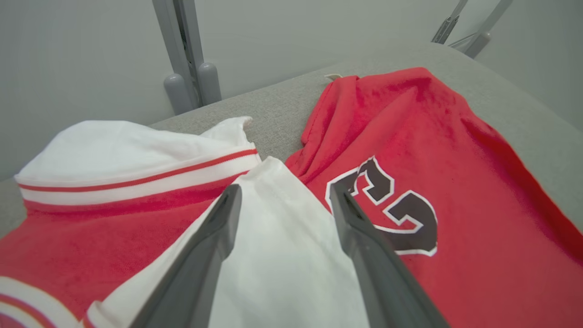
1. Judging by depth only, is the spot at pixel [527, 278] nearer to the viewer than the spot at pixel [527, 33]?
Yep.
2. Judging by depth only, is the spot at pixel [79, 232] nearer to the viewer than the spot at pixel [323, 23]?
Yep.
3. Judging by depth only, is the spot at pixel [162, 22] nearer to the viewer than the spot at pixel [378, 28]?
Yep.
